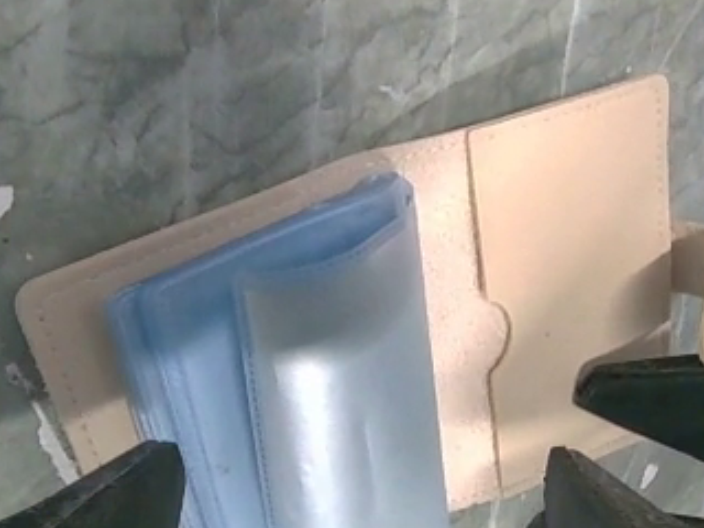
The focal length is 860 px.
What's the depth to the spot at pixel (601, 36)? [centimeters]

About 22.6 cm

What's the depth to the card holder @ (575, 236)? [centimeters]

About 21.7 cm

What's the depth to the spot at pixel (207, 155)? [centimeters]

About 17.0 cm

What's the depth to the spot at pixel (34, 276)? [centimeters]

About 15.6 cm

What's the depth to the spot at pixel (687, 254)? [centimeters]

About 22.9 cm

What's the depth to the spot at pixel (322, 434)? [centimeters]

About 17.7 cm

